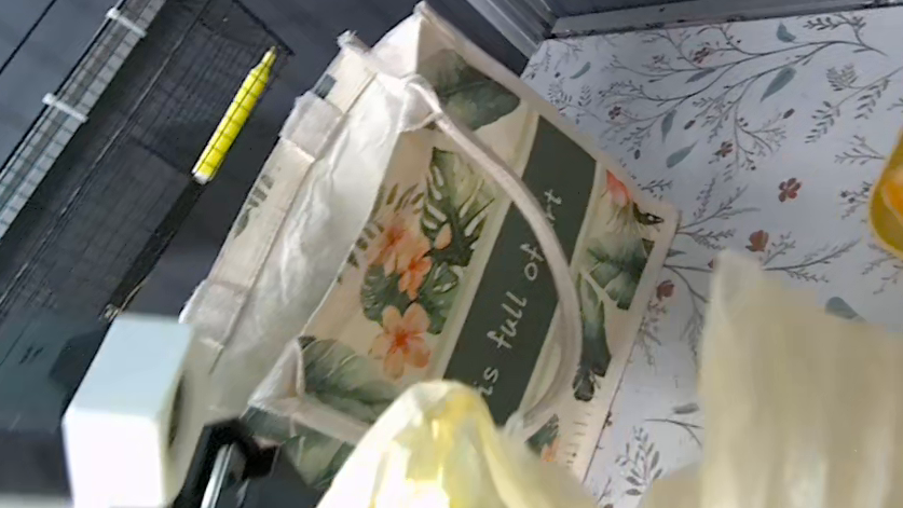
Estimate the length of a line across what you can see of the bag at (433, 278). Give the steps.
Actual size: about 29.6 cm
Edge pixels: (255, 182), (617, 378)
Size in pixels = sqrt((617 - 255)^2 + (378 - 182)^2) = 412 px
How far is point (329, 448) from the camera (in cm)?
39.8
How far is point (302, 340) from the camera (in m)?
0.372
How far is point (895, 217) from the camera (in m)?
0.417
